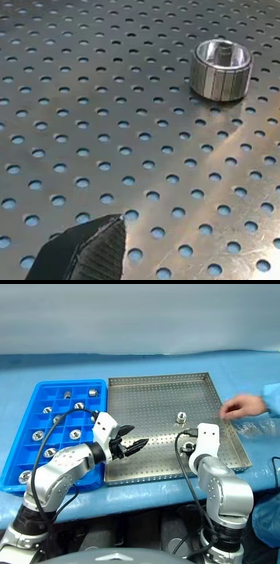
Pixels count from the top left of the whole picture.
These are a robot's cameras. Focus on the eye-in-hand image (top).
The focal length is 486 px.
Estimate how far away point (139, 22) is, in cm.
34.0
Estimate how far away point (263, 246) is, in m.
0.207
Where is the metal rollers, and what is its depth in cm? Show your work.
Pixel: (222, 69)
Edge pixels: (214, 101), (226, 40)
Size in pixels = √((226 − 214)² + (101 − 40)²) = 62 px
Real size ≈ 3.6 cm
Depth = focal length × real size ÷ size in pixels = 486 × 3.6 ÷ 62 = 28.2 cm
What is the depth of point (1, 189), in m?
0.218
